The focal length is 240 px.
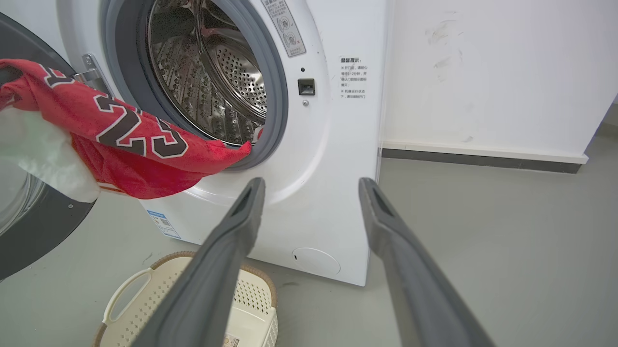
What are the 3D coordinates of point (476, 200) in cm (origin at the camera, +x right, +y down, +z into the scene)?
(55.0, 9.8, 75.6)

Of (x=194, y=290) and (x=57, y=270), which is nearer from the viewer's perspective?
(x=194, y=290)

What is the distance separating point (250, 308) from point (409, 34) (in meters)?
0.896

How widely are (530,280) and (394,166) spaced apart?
21.16 inches

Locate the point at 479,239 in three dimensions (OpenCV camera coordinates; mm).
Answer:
(478, 191, 643)

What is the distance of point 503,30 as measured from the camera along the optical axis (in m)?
0.656

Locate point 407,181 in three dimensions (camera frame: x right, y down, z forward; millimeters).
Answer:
(369, 42, 868)

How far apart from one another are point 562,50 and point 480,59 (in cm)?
21.1

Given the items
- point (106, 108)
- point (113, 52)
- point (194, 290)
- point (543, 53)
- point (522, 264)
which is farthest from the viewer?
point (543, 53)

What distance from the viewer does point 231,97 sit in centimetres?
83.0

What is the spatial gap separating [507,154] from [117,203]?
1501mm

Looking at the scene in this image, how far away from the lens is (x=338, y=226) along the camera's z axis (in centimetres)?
44.4

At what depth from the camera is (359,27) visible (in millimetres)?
245

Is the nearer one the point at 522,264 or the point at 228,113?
the point at 522,264

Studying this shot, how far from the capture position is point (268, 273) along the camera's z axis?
0.629m

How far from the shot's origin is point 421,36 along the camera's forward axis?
2.400 ft

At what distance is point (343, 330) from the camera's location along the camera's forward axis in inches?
19.82

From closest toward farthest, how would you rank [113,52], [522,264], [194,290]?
1. [194,290]
2. [113,52]
3. [522,264]

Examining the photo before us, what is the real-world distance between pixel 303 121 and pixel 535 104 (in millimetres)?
834

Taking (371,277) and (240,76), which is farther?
(240,76)

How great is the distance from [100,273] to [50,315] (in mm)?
142

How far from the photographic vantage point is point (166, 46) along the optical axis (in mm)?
577

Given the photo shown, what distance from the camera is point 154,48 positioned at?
0.481m
